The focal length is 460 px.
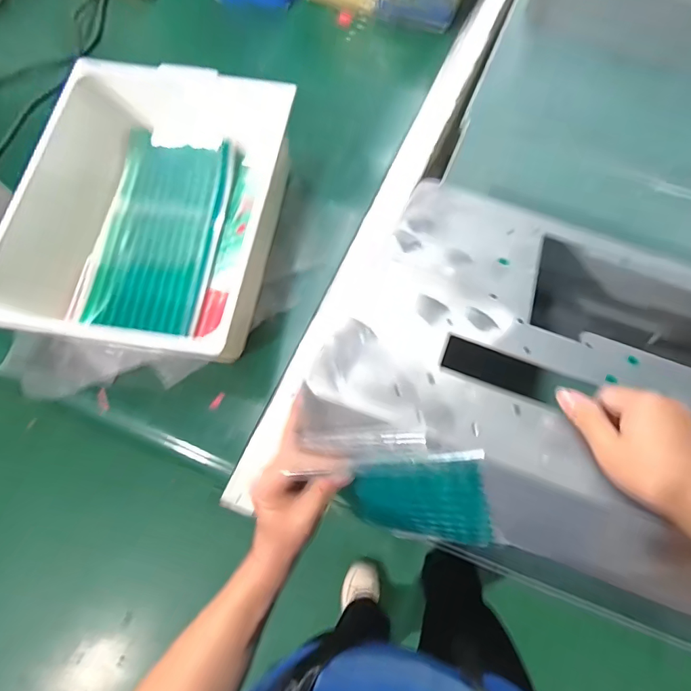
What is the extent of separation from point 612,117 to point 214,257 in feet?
2.34

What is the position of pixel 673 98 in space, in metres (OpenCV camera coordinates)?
(0.548, -0.412, 0.722)

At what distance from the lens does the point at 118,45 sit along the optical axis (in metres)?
0.87

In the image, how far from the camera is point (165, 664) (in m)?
0.36

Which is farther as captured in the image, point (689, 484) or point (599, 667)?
point (599, 667)

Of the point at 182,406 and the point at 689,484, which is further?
the point at 182,406

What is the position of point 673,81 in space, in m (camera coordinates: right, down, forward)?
(0.545, -0.438, 0.718)

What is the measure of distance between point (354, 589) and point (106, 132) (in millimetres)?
1057

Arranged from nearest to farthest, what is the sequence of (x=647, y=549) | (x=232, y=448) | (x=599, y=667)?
(x=647, y=549) → (x=232, y=448) → (x=599, y=667)

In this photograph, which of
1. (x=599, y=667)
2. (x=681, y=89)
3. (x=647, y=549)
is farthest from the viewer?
(x=599, y=667)

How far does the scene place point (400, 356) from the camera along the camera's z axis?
0.35m

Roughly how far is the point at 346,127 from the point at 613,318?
1.628 feet

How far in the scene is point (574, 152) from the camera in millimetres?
806

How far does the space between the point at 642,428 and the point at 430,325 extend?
173mm

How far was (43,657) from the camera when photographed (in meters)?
2.10

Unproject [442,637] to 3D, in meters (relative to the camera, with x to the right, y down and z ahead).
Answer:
(0.134, 0.400, 0.614)

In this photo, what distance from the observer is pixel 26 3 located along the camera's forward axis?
90.8cm

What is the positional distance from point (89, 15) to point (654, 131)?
0.97 m

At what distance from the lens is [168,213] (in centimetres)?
67.4

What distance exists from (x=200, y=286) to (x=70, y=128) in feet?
0.81

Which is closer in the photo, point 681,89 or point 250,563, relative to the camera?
point 250,563

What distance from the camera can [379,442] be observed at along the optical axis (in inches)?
12.37

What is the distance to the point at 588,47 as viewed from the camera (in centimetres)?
76.0
